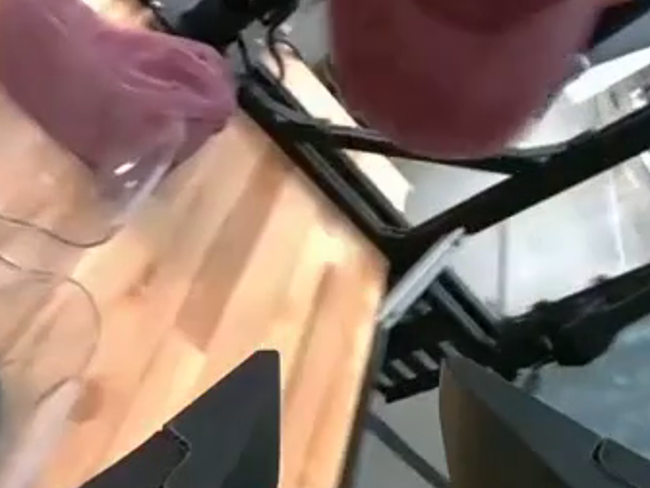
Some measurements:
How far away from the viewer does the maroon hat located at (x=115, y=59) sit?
about 54.6 centimetres
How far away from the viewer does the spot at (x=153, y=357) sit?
about 52.7 centimetres
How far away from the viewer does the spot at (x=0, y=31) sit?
about 51.4 centimetres
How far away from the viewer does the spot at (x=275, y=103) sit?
about 85.2 centimetres
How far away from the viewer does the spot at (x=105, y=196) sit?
about 54.3 centimetres
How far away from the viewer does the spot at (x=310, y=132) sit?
about 85.2 centimetres
